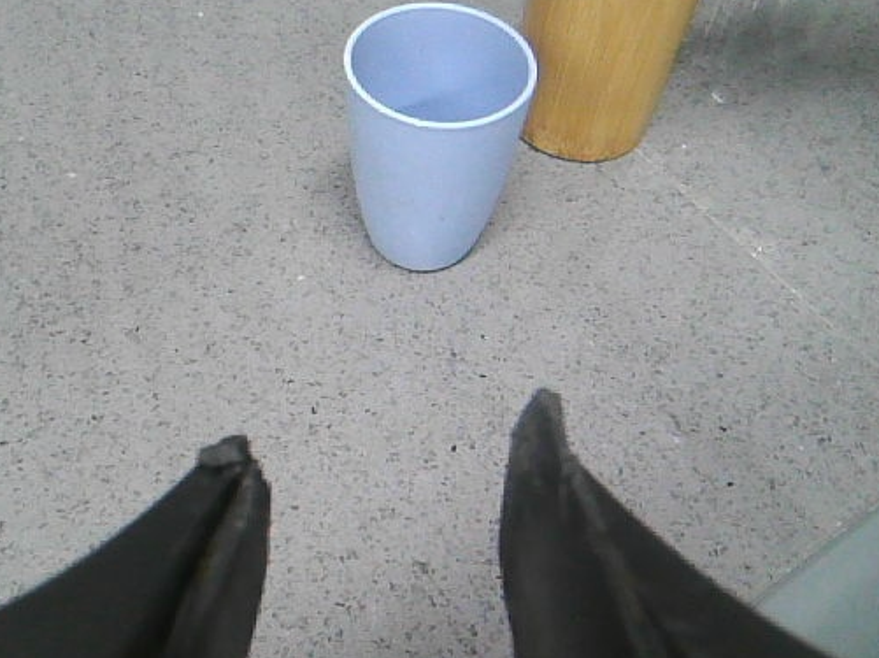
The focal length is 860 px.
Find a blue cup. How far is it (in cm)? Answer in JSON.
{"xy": [441, 76], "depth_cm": 39.6}
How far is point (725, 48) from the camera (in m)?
0.542
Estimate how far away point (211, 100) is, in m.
0.487
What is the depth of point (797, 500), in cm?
35.8
